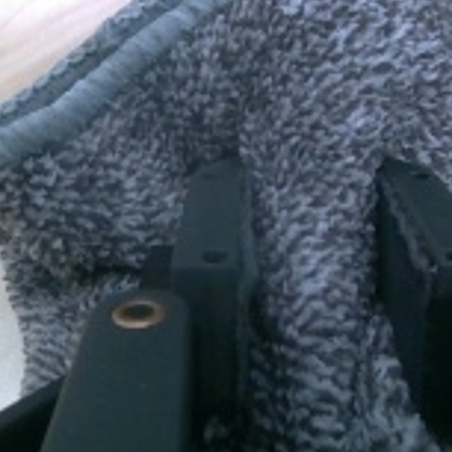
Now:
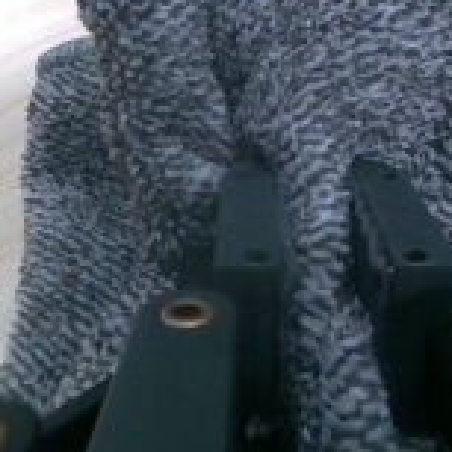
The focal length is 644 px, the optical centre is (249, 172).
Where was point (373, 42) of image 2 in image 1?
moved
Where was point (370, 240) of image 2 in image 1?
on the gripper
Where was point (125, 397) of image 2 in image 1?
on the gripper
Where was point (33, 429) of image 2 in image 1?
on the gripper
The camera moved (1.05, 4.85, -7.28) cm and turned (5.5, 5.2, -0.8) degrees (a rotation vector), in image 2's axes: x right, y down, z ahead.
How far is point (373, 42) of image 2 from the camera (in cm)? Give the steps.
In image 1: it moved, so can't triangulate
Depth ~ 9.5 cm
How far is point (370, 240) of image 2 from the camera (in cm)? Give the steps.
In image 1: it moves with the camera, so can't triangulate
Depth ~ 7.8 cm
